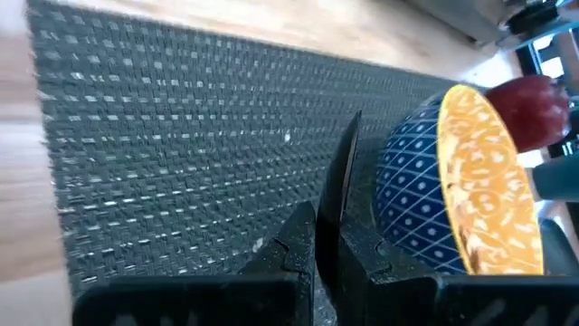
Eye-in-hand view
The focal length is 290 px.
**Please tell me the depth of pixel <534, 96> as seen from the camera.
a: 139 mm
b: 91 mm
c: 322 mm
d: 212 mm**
d

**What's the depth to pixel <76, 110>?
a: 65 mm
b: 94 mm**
b

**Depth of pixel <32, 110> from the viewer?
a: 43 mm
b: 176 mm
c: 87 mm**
c

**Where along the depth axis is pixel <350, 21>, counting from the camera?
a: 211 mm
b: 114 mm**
a

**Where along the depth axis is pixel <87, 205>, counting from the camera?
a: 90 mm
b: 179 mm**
a

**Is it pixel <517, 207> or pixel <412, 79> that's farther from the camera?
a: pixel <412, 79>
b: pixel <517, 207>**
a

